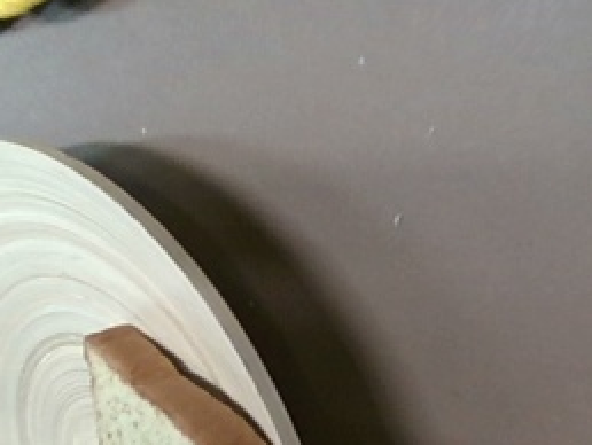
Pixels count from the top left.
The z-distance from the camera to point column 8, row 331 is 15.7in.
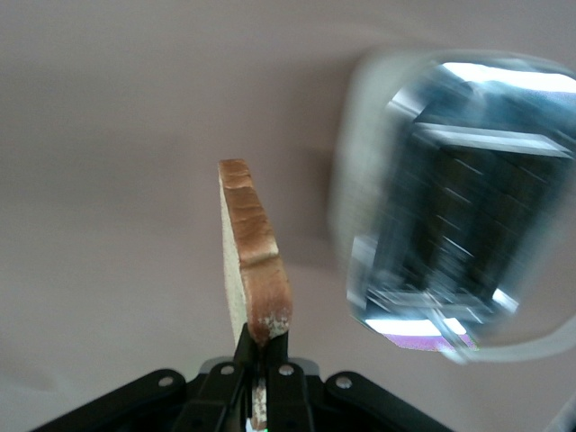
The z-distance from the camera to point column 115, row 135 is 16.6in.
